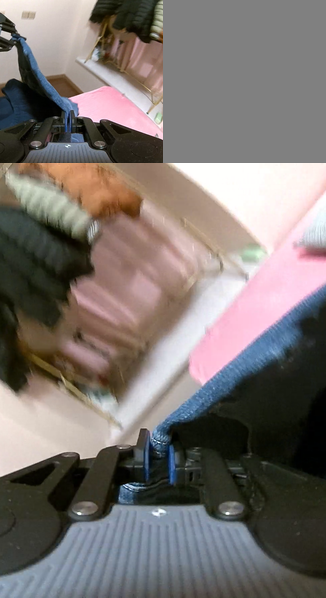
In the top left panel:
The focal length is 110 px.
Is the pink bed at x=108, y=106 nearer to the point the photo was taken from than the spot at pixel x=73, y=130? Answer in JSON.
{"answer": false}
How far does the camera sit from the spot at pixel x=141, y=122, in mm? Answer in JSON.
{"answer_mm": 733}
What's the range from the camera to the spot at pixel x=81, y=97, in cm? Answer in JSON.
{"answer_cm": 76.7}
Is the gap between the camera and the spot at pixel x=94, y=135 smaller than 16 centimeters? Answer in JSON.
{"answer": true}
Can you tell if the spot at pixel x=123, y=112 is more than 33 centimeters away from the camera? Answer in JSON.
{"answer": true}
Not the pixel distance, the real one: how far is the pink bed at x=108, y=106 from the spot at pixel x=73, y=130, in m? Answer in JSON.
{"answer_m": 0.732}
